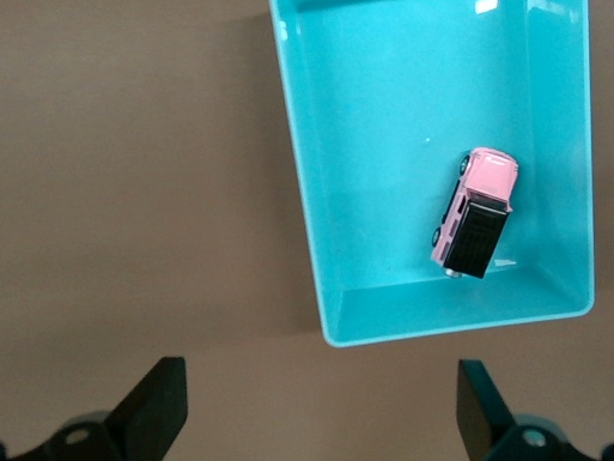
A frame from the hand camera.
The remaining forward travel before the fingers are even with the jeep at (475, 213) is 27.6 centimetres.
For the fingers to line up with the jeep at (475, 213), the hand should shift 12.5 centimetres right.
Looking through the wrist camera, the vertical separation between the gripper's forward line and the jeep at (475, 213) is 1.7 centimetres up.
